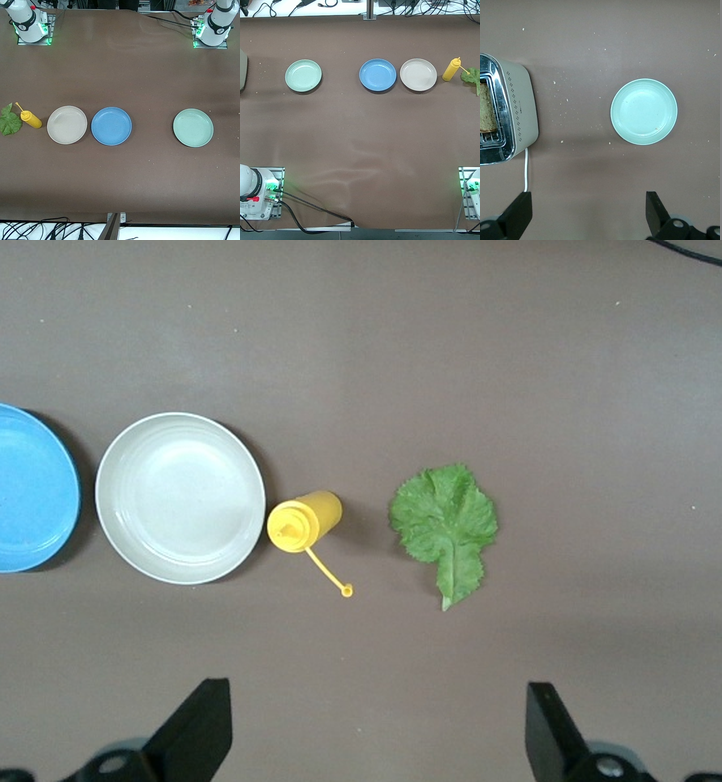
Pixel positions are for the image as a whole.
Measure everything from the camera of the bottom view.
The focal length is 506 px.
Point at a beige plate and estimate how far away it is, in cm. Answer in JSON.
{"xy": [180, 497], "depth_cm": 59.7}
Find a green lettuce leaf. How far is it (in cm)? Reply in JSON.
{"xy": [446, 520], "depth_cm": 58.0}
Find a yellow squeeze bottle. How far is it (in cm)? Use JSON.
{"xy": [305, 520], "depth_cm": 44.8}
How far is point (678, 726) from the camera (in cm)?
62.1
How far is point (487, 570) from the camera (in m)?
0.60
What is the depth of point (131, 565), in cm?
61.4
